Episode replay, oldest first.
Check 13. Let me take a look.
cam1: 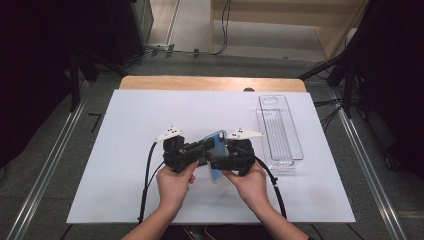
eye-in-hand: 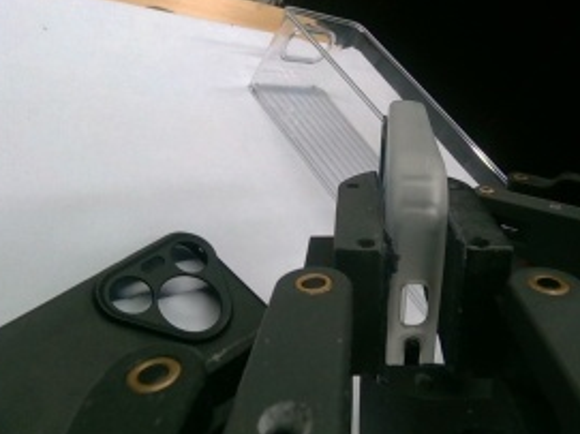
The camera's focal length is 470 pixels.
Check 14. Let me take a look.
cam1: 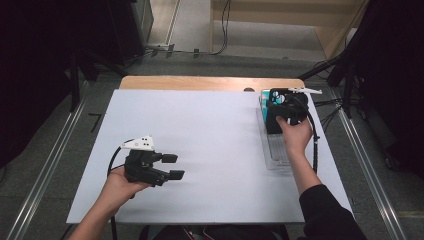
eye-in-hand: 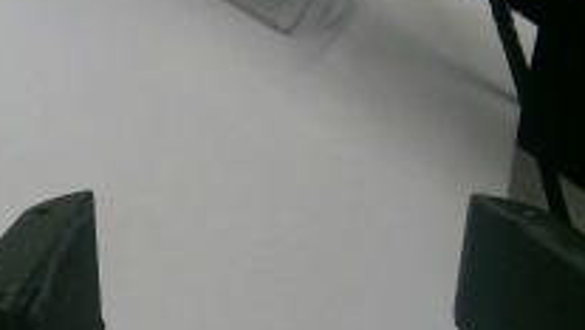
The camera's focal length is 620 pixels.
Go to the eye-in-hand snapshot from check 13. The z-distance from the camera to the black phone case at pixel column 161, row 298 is 8.9 inches.
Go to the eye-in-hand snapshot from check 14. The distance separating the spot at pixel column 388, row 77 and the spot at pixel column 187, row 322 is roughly 9.2 inches.
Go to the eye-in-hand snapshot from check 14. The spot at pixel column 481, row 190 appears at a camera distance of 14.3 inches.
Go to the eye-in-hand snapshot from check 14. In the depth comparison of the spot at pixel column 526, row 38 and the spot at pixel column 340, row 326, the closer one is the spot at pixel column 340, row 326.
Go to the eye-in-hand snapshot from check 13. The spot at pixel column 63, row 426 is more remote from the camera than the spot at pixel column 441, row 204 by 3.3 inches.
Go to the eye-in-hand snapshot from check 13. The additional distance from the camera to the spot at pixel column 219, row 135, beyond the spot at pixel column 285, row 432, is 10.9 inches.
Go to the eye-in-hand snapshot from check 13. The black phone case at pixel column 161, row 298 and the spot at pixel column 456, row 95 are 41.4 inches apart.
